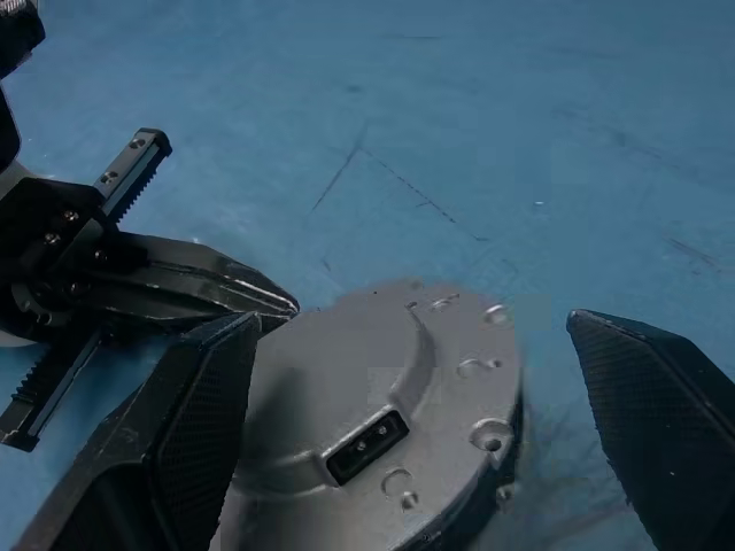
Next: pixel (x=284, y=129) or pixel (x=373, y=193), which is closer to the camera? pixel (x=373, y=193)
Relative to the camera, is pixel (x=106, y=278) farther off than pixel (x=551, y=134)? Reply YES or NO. NO
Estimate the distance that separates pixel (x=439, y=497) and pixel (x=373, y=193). 0.18 m
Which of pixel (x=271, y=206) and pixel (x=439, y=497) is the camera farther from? pixel (x=271, y=206)
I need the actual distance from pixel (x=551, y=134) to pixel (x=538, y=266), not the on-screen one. 0.09 m
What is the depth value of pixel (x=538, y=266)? 0.19 m
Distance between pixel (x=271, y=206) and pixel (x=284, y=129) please 0.07 m
